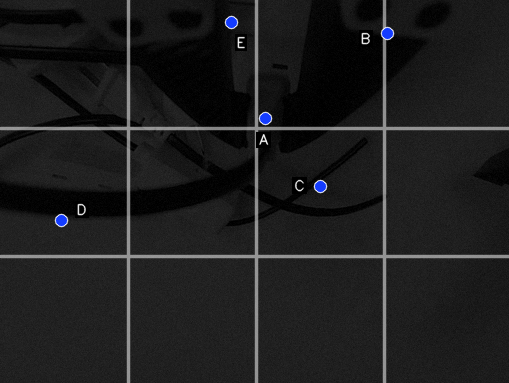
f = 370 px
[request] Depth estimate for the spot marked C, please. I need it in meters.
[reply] about 0.213 m
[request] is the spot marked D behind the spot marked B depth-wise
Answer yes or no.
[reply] yes
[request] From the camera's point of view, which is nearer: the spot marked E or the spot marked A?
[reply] the spot marked A
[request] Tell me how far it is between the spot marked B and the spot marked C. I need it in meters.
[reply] about 0.139 m
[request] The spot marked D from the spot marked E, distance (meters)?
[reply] about 0.148 m
